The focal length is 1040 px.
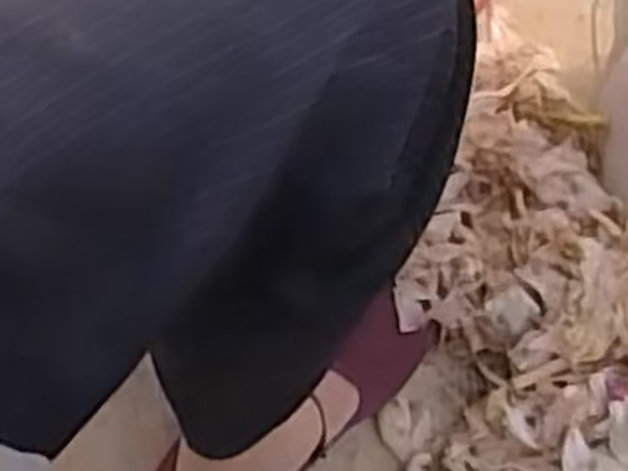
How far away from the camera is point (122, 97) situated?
29.7 centimetres

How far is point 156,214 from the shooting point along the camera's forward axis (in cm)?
30.9

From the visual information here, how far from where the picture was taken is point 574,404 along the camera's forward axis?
67.9cm

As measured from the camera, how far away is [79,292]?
1.027 feet

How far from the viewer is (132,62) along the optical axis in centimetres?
29.6

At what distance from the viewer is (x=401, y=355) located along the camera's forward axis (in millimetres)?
740

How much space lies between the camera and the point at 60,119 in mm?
297

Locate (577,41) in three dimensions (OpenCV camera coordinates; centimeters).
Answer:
(21.8, -16.3, 88.9)

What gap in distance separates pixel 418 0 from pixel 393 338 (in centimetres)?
45.1

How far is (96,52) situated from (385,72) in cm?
8.5

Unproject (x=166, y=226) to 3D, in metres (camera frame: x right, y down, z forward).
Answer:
(-0.044, -0.003, 0.311)

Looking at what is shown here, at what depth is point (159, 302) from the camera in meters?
0.332

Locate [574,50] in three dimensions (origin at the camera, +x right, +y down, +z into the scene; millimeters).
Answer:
(215, -155, 889)

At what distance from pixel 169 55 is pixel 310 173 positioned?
0.183 ft

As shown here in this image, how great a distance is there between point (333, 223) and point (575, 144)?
0.500 m

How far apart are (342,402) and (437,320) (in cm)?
9.5

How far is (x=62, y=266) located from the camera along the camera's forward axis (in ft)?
1.015
